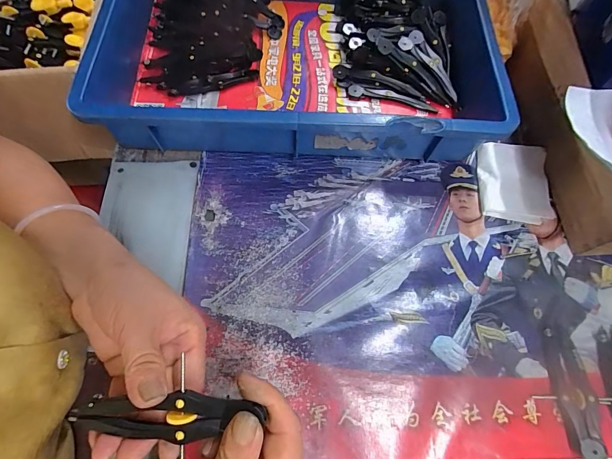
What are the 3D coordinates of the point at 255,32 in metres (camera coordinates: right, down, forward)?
(-0.066, -0.260, 0.445)

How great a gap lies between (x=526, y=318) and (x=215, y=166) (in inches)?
14.22

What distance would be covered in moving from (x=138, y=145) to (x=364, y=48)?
11.50 inches

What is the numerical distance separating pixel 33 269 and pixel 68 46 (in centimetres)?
30.8

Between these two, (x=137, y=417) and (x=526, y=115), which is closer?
(x=137, y=417)

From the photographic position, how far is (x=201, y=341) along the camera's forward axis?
242 mm

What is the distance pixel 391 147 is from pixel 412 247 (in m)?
0.113

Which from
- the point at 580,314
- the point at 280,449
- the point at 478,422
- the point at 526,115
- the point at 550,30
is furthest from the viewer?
the point at 526,115

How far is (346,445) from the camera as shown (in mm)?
291

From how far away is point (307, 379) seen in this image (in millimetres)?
308

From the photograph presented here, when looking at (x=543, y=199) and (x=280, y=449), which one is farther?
(x=543, y=199)

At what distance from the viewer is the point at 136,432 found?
201 millimetres

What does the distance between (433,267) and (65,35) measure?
49.4 cm

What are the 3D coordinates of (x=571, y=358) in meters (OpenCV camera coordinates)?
(0.249, 0.121, 0.316)

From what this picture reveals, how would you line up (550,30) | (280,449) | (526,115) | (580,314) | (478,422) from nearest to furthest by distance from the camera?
(280,449) < (478,422) < (580,314) < (550,30) < (526,115)

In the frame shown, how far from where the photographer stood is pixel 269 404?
0.198m

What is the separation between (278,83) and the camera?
16.74 inches

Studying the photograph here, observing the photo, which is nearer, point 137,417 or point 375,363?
point 137,417

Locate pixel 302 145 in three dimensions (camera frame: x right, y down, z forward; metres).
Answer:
(-0.004, -0.090, 0.364)

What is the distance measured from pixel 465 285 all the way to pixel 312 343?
167mm

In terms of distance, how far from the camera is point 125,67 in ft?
1.281

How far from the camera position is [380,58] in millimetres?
412

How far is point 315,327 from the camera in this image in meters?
0.324
